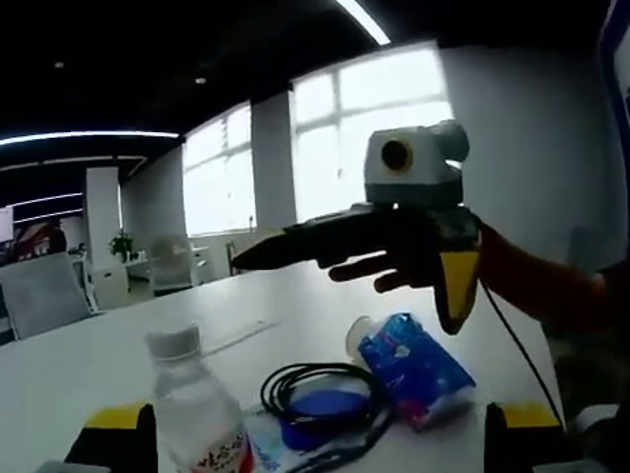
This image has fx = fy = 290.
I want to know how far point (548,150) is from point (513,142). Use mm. 317 mm
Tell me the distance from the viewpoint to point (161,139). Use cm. 474 cm
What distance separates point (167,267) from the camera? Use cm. 268 cm
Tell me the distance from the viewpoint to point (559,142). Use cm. 160 cm
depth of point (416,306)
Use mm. 652 mm
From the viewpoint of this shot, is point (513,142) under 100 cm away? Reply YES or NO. NO
